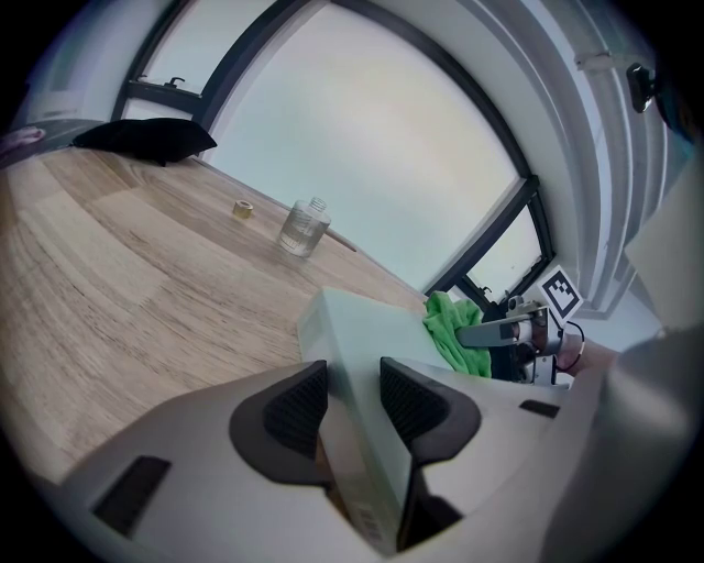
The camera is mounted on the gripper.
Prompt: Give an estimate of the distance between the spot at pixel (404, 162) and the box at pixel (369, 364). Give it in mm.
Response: 877 millimetres.

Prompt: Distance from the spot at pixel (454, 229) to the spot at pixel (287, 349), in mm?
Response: 1056 millimetres.

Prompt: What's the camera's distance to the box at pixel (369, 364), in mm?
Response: 108 millimetres.

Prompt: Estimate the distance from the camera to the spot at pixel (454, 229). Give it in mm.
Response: 869 millimetres.

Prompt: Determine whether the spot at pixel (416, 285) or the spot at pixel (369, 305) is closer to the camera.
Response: The spot at pixel (369, 305).

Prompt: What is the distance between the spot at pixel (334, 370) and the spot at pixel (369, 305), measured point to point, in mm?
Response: 63 millimetres.

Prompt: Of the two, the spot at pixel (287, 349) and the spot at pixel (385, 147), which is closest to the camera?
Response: The spot at pixel (287, 349).

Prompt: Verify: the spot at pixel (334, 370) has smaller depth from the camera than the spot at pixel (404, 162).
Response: Yes.

